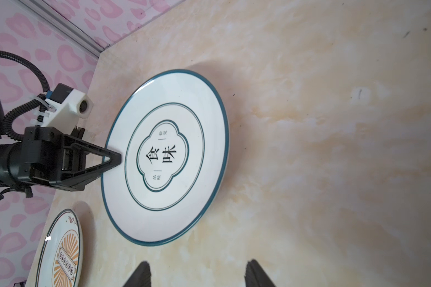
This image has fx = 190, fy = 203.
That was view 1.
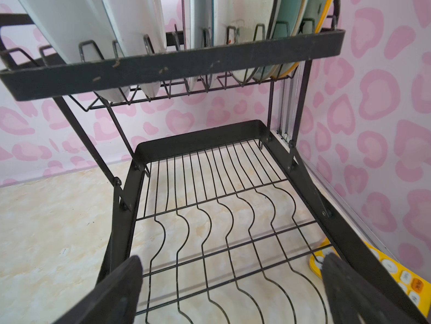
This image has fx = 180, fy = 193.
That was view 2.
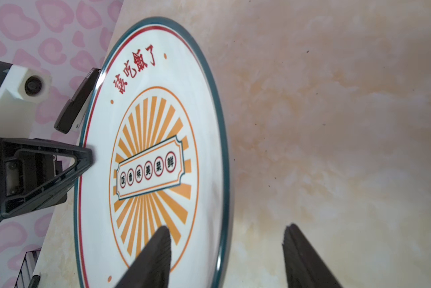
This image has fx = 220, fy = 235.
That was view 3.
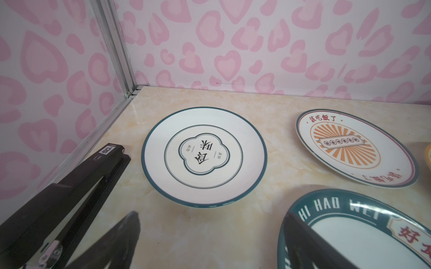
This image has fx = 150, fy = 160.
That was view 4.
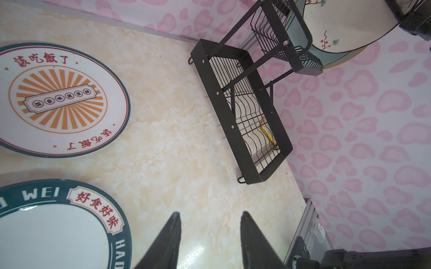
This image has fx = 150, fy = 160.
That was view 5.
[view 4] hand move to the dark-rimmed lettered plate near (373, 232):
194 millimetres to the right, 89 millimetres down, 46 millimetres forward
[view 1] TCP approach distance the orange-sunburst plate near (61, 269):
192 millimetres
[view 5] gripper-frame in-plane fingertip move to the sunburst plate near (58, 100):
235 millimetres to the left, 27 millimetres up
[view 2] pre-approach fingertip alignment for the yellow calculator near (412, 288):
208 millimetres to the right, 125 millimetres down
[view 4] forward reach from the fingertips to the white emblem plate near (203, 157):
148 millimetres
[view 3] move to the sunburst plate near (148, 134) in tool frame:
53 millimetres to the left, 1 millimetre up, 75 millimetres forward
